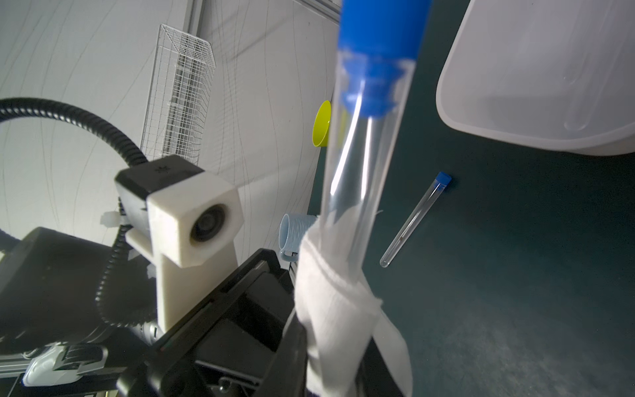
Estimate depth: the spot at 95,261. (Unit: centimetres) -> 13.7 centimetres
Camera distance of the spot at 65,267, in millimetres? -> 129 millimetres
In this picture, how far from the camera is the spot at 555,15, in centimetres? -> 20.9 centimetres
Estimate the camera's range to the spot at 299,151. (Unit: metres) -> 0.694 metres
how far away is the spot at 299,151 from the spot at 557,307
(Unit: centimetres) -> 61.6 centimetres
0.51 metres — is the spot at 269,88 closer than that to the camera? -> nope
